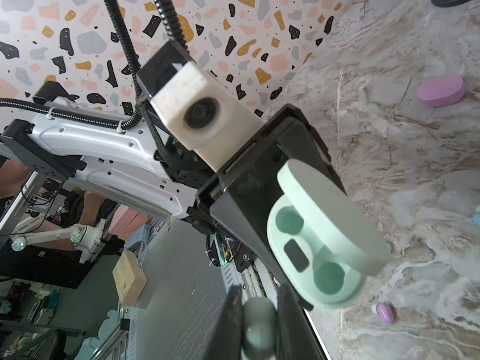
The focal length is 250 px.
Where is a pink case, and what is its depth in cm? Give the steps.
Location: (442, 90)
Edge pixels: (438, 77), (444, 106)
Apparent span = √((444 - 438)² + (106 - 77)²) = 30 px
Physical span ≈ 4.5 cm
Distance = focal length × physical span / apparent span = 250 × 4.5 / 30 = 37.5 cm
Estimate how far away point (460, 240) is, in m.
0.305
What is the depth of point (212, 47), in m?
0.704
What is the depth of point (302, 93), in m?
0.671
